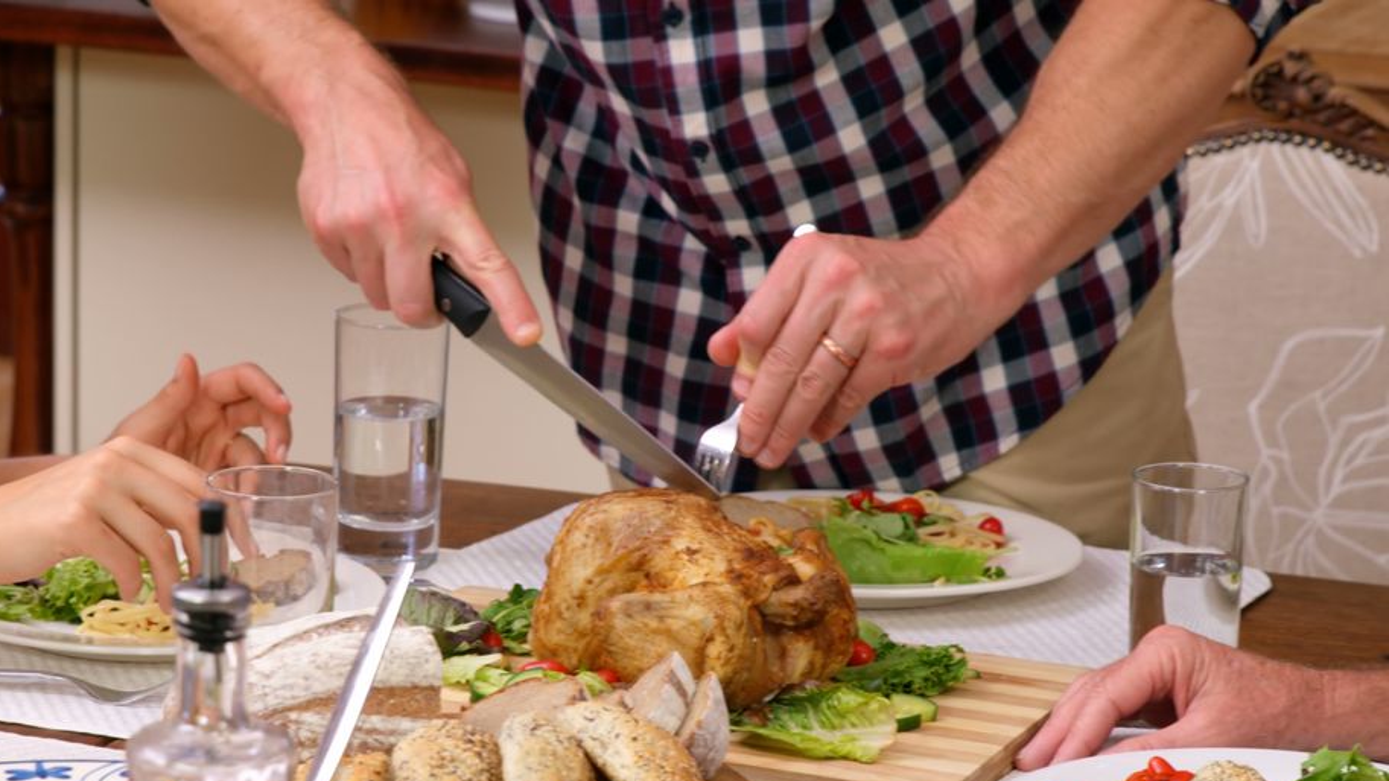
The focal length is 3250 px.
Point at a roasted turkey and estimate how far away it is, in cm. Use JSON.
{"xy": [691, 596], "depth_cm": 175.8}
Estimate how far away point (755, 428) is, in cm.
195.0
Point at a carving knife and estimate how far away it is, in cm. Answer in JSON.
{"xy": [560, 381], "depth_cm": 188.7}
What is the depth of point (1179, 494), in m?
1.83
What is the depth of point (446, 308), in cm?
192.6
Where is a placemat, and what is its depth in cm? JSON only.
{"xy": [971, 624], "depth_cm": 199.7}
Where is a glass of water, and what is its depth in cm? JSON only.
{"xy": [387, 436], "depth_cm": 201.6}
